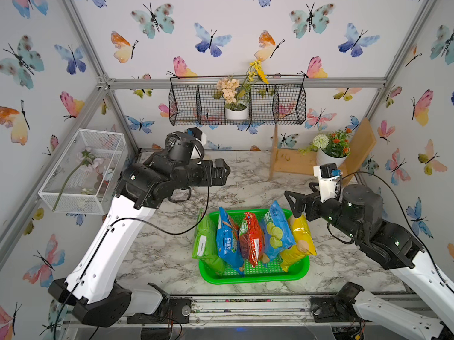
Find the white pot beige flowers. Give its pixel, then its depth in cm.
(236, 105), 91.4 cm
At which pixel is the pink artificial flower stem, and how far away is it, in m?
(85, 159), 0.756 m
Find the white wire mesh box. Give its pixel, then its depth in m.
(86, 180), 0.727 m
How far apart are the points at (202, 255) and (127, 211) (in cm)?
36.8
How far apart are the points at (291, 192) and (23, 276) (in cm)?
75.5
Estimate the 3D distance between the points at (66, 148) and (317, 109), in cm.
101.8
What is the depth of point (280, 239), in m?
0.73
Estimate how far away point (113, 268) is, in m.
0.39
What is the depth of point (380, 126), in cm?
102.7
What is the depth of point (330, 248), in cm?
89.4
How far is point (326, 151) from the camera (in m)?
0.99
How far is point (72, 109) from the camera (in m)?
0.81
